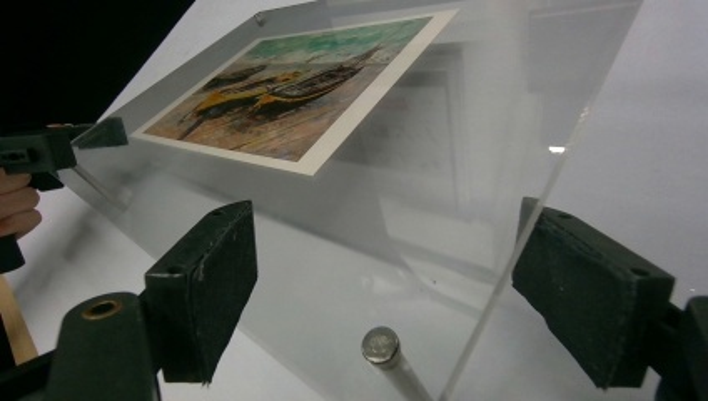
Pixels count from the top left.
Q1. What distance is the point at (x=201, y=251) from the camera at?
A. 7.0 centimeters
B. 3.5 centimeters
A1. A. 7.0 centimeters

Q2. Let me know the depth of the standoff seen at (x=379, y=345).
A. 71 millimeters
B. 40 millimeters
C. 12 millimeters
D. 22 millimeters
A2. A. 71 millimeters

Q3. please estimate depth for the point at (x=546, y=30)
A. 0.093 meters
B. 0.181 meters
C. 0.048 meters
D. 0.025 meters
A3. B. 0.181 meters

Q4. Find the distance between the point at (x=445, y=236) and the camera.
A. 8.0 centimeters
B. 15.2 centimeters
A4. B. 15.2 centimeters

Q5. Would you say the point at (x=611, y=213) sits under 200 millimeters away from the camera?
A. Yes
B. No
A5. A. Yes

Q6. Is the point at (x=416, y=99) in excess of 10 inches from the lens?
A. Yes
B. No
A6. B. No

